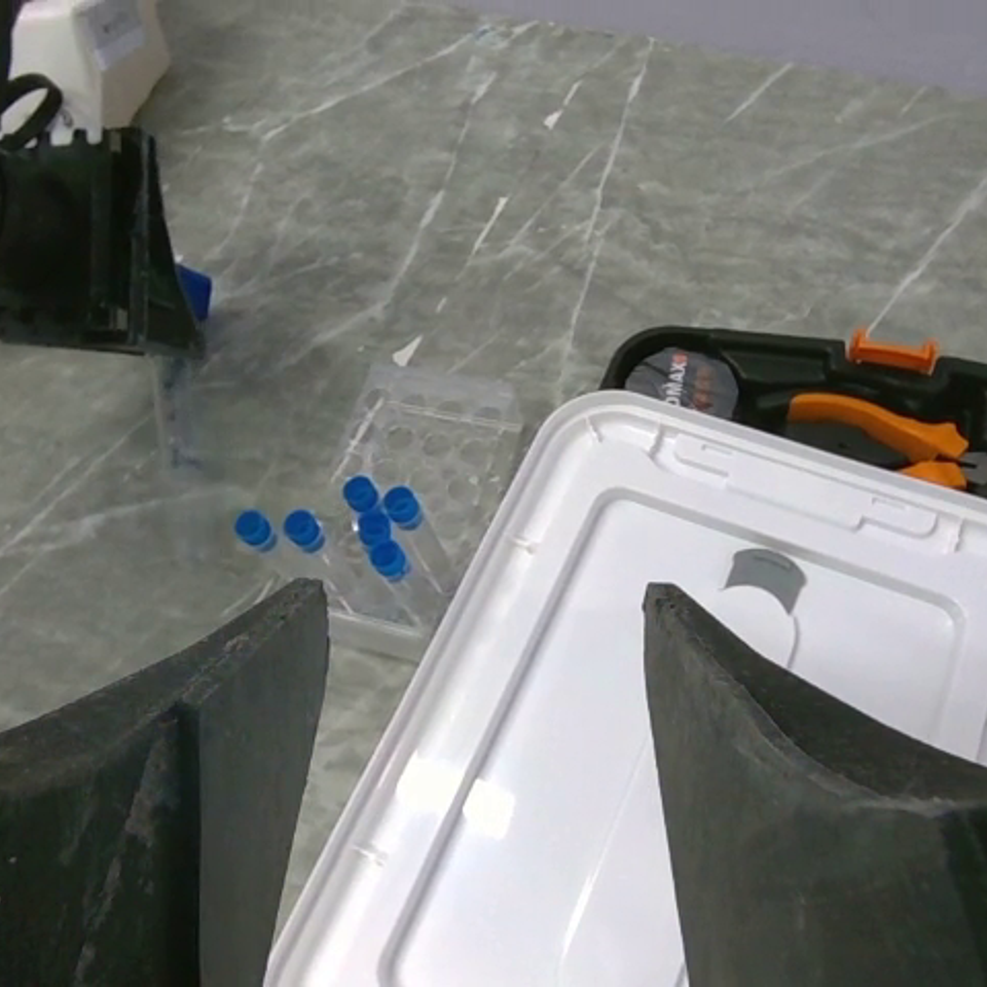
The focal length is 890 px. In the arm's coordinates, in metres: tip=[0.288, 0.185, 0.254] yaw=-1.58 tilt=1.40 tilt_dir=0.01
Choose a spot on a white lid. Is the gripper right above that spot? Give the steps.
White lid: pixel (490, 879)
Spot straight below the gripper: (593, 824)
Error right in the picture ≈ -0.038 m
Error up in the picture ≈ -0.018 m
Picture right, in the arm's axes = (cos(yaw), sin(yaw)) = (cos(-1.58), sin(-1.58)) = (-0.009, -1.000)
Picture up, in the arm's axes = (-sin(yaw), cos(yaw)) = (1.000, -0.009)
Move = error right × picture right + error up × picture up = -0.038 × (-0.009, -1.000) + (-0.018) × (1.000, -0.009) = (-0.018, 0.038) m
Goal = tip + move = (0.288, 0.185) + (-0.018, 0.038) = (0.270, 0.223) m
Length of the move = √((-0.018)² + 0.038²) = 0.042 m
Lined up (within 0.02 m)? 0.042 ≥ 0.02, so no
